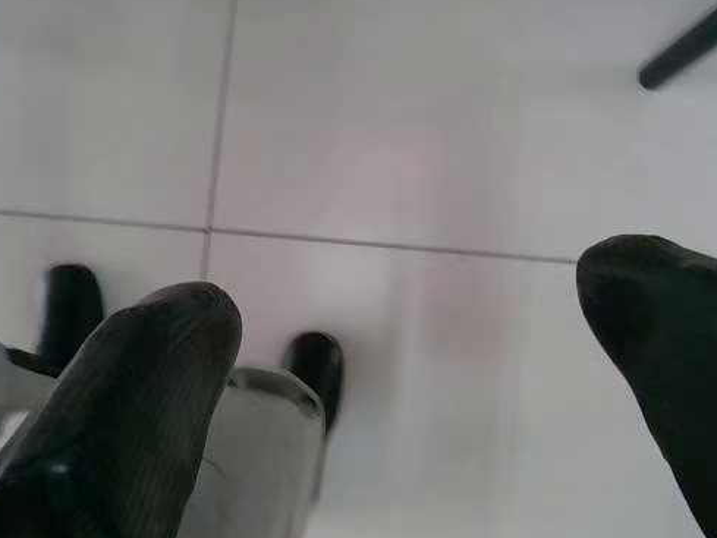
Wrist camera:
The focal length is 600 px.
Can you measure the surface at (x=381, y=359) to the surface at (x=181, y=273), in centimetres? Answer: 23.7 centimetres
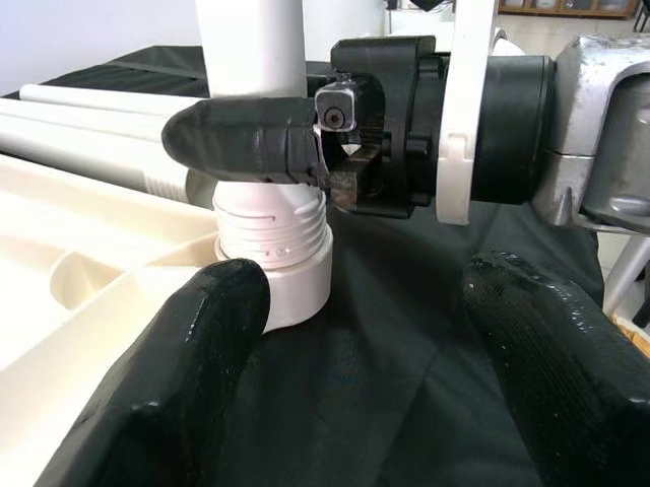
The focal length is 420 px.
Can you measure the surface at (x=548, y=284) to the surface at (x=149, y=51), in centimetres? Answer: 78.6 centimetres
